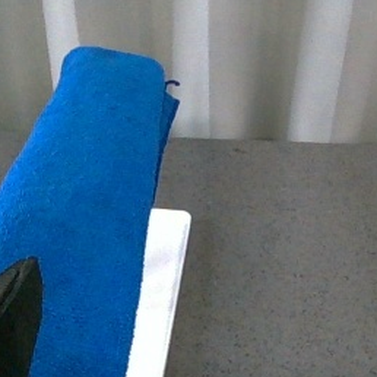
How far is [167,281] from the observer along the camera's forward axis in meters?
0.50

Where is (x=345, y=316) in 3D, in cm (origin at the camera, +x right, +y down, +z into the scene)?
(12.7, 10.3, 46.7)

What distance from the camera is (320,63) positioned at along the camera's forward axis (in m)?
0.63

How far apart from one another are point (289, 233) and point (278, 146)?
0.17 m

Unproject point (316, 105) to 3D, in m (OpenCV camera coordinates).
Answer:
(0.148, -0.096, 0.665)

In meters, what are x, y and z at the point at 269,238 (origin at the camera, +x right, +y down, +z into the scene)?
(0.077, 0.047, 0.548)

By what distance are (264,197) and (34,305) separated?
0.51m

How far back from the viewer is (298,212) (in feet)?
1.91

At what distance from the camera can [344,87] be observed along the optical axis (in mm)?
646

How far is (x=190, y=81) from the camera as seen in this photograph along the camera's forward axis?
660 mm

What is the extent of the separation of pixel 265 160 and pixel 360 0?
202mm

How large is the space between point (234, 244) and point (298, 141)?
0.22 metres

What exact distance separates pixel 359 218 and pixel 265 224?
0.10 m

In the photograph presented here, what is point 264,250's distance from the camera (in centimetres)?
53.4

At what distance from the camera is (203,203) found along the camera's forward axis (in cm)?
59.5

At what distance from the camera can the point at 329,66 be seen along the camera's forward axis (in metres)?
0.63

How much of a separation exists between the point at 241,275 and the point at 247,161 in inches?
7.50

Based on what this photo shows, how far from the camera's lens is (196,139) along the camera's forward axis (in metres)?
0.70
